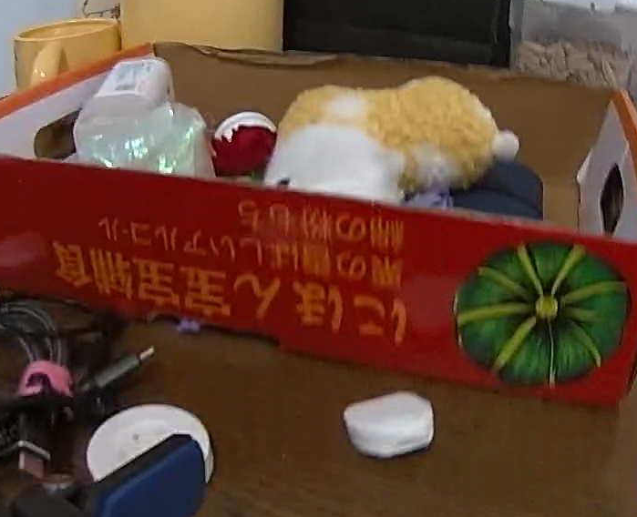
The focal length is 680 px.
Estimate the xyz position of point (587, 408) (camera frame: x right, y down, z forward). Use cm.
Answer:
(9.7, 5.5, 23.0)

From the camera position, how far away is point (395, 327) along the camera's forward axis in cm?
23.9

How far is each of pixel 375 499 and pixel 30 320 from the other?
15.1 centimetres

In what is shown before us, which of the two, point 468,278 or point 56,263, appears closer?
point 468,278

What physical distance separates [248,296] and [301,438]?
59 mm

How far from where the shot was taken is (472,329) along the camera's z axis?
0.752 feet

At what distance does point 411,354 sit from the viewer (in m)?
0.243

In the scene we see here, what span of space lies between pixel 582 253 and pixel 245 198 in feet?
0.372

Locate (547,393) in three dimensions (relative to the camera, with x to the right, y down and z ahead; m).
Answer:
(0.082, 0.049, 0.233)

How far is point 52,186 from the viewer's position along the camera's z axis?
0.847 ft

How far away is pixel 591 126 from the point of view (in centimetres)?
39.5

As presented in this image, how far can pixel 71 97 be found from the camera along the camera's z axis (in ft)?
1.279

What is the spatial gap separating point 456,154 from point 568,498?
162 millimetres

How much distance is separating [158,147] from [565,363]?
18.9 centimetres

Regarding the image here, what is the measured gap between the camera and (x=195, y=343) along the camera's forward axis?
26.8cm

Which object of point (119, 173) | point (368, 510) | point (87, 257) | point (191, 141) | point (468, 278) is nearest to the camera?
point (368, 510)

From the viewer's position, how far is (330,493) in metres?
0.200

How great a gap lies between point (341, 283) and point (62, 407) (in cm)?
10.6

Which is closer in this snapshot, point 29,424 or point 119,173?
point 29,424

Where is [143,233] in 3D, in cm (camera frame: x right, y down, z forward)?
(-6.7, -1.0, 25.5)

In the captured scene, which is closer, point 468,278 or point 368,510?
point 368,510

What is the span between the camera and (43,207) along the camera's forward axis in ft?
0.872

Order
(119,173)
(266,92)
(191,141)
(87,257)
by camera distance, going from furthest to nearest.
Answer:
(266,92), (191,141), (87,257), (119,173)
